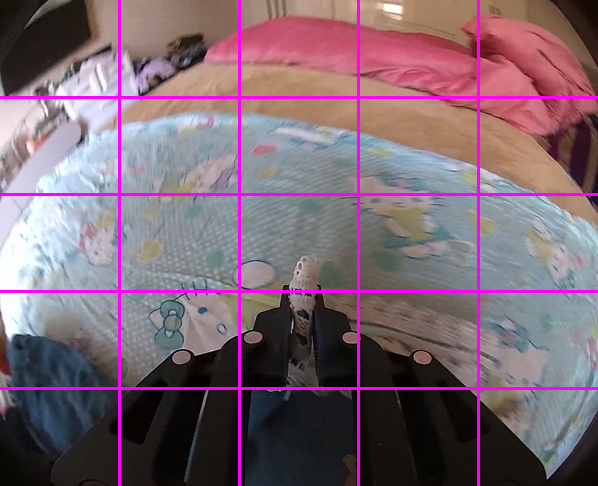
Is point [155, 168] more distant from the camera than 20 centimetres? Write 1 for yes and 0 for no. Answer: 1
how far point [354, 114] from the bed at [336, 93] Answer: around 11.7 centimetres
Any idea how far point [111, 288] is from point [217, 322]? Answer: around 13.7 centimetres
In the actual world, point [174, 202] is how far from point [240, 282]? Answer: around 14.2 centimetres
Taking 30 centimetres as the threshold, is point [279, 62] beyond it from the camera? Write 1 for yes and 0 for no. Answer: 1
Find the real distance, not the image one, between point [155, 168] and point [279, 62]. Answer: around 61.3 centimetres
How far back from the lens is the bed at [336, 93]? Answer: around 40.2 centimetres
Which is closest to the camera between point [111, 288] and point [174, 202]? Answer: point [111, 288]
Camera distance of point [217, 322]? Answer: around 15.7 centimetres
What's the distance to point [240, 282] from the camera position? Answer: around 17.6 centimetres
